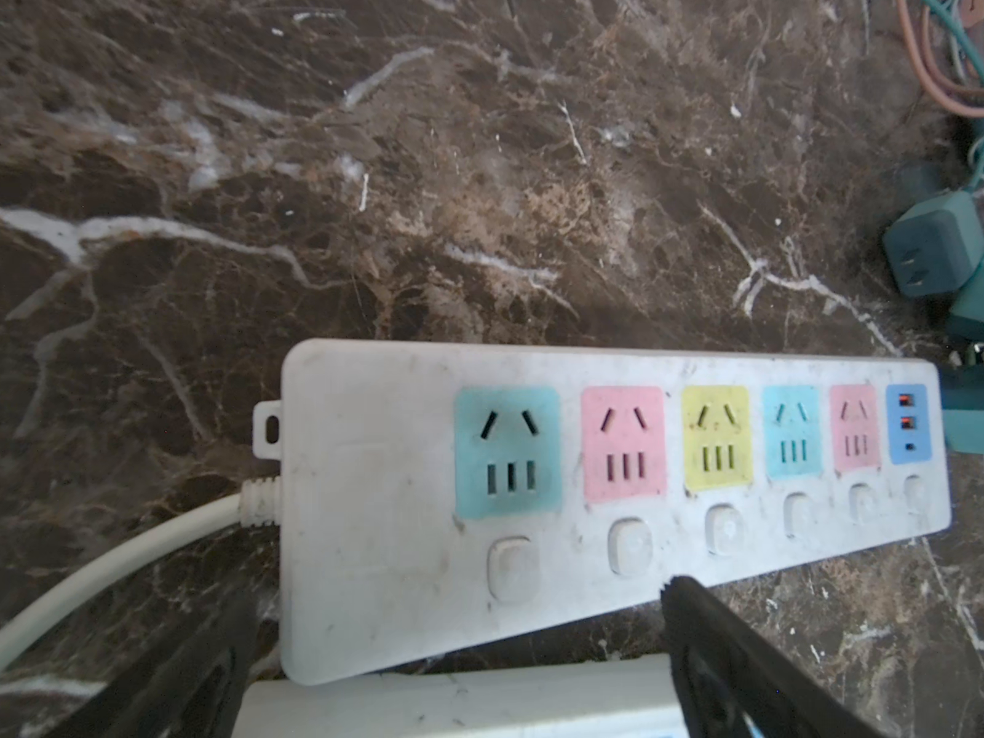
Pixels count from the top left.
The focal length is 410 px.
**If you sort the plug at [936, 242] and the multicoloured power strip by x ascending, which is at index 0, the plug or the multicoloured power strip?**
the multicoloured power strip

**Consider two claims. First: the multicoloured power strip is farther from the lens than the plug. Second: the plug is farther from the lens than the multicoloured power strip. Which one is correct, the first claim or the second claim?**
the second claim

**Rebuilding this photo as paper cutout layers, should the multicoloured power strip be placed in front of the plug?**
yes

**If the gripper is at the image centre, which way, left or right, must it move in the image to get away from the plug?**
left

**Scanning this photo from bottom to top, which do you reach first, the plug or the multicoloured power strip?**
the multicoloured power strip

